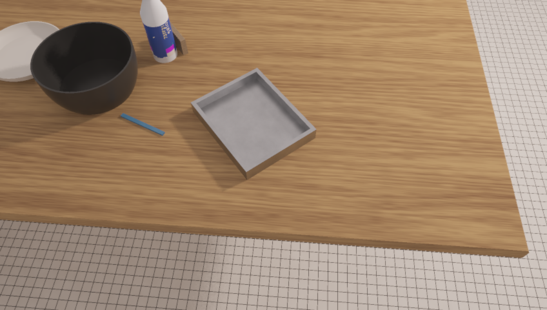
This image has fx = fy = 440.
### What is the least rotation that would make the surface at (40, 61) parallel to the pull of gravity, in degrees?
3 deg

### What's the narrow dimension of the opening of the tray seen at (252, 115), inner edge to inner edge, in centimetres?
14.8 cm

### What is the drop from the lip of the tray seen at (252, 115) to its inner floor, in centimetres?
2.1 cm

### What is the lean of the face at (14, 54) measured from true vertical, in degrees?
90 deg

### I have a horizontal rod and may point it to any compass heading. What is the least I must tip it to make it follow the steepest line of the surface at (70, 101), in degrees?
86 deg

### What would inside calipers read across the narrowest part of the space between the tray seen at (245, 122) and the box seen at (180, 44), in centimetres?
15.5 cm

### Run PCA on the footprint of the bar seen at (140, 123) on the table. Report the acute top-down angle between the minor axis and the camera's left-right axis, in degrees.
62 deg

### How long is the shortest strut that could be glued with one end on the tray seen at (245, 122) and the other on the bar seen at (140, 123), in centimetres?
7.3 cm

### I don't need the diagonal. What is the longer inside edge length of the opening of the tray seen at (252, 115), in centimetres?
18.6 cm

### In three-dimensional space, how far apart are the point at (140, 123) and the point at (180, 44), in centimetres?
21.3 cm

